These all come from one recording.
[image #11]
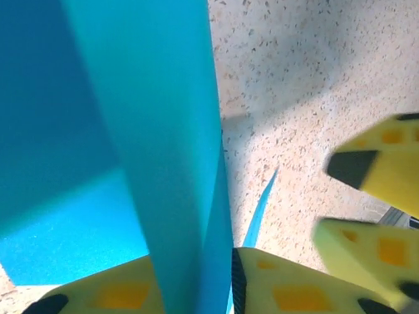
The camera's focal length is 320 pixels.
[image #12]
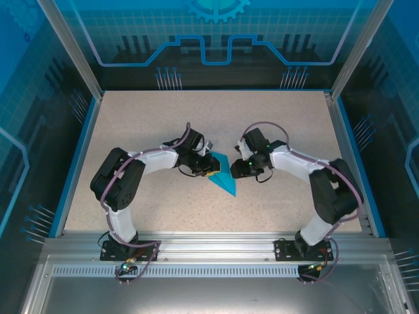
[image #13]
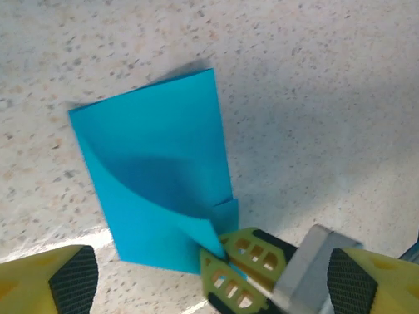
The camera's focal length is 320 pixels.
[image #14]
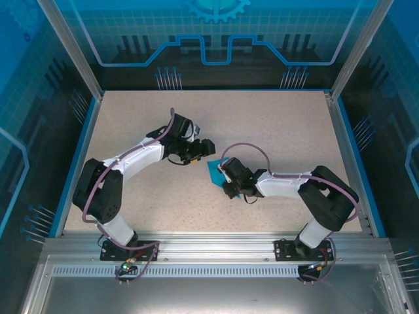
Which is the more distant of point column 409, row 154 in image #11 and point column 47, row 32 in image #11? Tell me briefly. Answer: Point column 409, row 154 in image #11.
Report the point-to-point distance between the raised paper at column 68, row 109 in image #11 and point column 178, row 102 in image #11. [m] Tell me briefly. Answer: Estimated: 0.041 meters.
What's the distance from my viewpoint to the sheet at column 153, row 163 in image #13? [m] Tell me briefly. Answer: Estimated at 0.201 meters.
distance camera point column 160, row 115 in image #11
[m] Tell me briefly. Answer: Maybe 0.115 meters.
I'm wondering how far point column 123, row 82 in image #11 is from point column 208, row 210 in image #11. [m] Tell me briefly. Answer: Best guess: 0.078 meters.
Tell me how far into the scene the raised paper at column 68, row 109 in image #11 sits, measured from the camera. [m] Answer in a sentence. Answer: The raised paper at column 68, row 109 in image #11 sits about 0.091 meters away.
